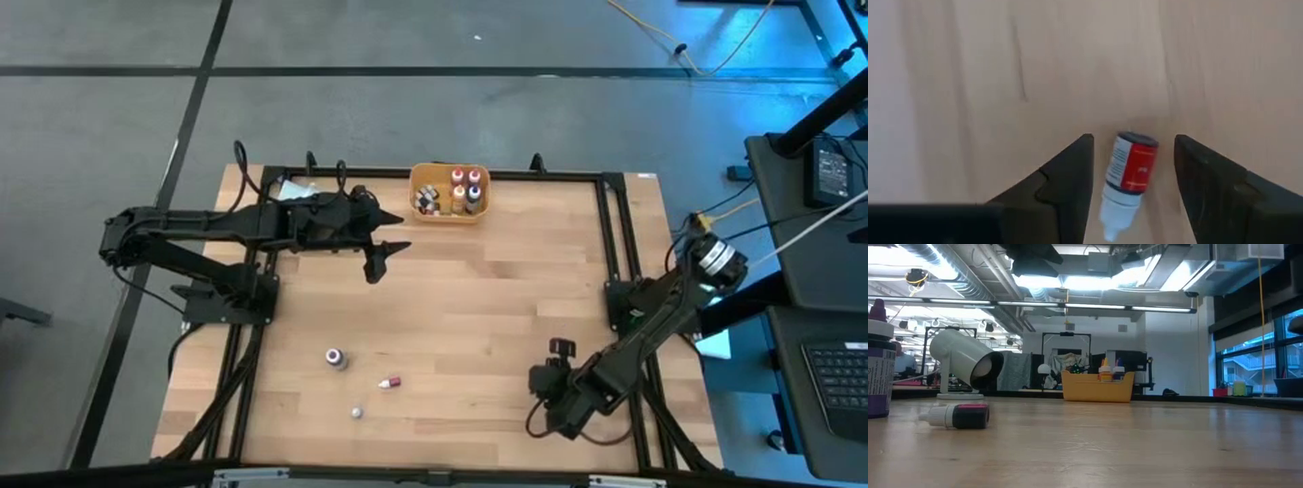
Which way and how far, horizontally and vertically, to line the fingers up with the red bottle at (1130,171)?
0.1 inches to the left / 0.4 inches down
